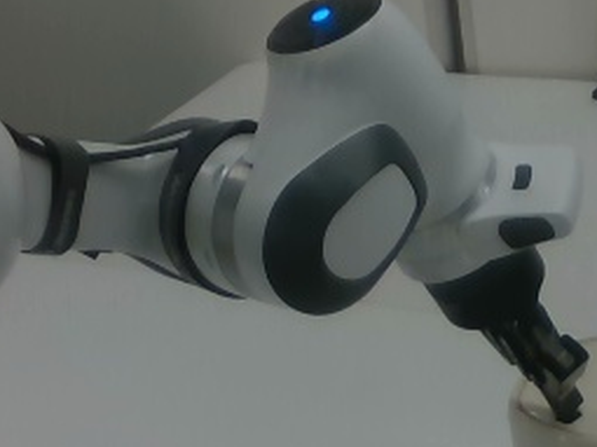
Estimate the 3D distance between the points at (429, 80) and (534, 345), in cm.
20.1
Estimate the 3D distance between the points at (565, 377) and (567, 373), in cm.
0.3
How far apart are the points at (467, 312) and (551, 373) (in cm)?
7.0
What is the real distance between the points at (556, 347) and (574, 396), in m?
0.087
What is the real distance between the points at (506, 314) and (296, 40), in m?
0.230
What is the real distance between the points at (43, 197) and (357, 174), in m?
0.169
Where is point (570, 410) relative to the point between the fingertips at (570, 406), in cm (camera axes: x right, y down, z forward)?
-0.2, 0.3, -1.8
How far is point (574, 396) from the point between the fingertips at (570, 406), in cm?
2.2
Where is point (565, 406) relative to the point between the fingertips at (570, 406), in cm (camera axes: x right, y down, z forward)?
-0.6, 0.0, -2.2
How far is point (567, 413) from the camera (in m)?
1.001
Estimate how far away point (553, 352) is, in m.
0.917
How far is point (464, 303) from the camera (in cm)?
89.5
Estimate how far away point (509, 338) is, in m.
0.935
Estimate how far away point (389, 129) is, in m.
0.784
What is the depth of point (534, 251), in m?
0.908
